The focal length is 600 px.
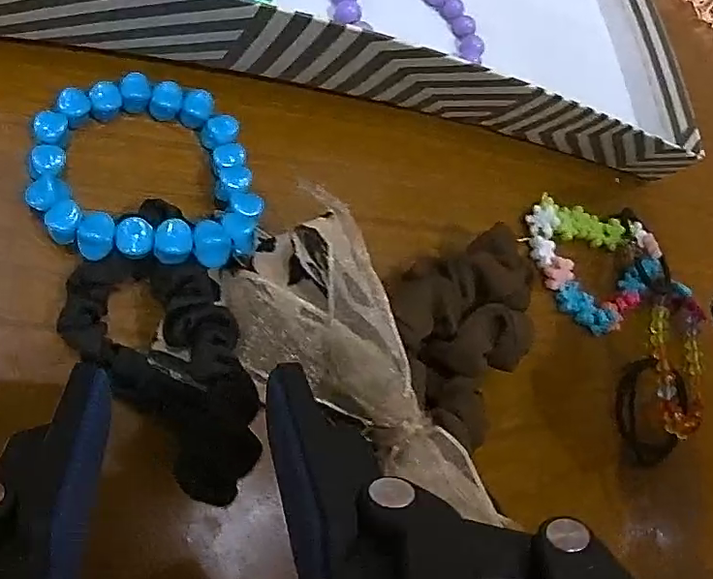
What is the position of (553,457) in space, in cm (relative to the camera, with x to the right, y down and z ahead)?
(7.8, 6.4, 21.4)

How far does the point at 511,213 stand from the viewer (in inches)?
8.85

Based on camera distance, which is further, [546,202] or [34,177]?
[546,202]

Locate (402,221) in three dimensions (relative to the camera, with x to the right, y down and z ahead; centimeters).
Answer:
(1.5, -2.2, 19.4)

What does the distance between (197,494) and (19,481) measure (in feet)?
0.168

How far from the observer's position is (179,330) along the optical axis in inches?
5.16

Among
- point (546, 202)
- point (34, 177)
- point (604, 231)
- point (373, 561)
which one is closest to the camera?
point (373, 561)

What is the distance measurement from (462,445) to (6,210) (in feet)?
0.449

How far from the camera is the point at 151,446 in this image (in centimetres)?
13.9

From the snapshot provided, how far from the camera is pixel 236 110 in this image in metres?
0.170

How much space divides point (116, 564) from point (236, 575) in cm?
3.2

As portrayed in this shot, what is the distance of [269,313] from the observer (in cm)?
13.5

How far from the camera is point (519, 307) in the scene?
0.625 feet

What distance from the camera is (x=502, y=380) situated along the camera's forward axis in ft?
0.674

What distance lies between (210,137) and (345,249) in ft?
0.167

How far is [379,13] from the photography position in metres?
0.208

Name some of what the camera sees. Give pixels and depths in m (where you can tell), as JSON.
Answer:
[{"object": "blue bracelet", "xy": [137, 168]}, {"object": "beige bow", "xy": [336, 334], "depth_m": 0.136}, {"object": "brown scrunchie", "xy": [465, 323], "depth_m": 0.176}, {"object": "black scrunchie", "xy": [179, 352], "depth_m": 0.134}]

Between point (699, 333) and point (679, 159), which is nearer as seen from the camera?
point (679, 159)
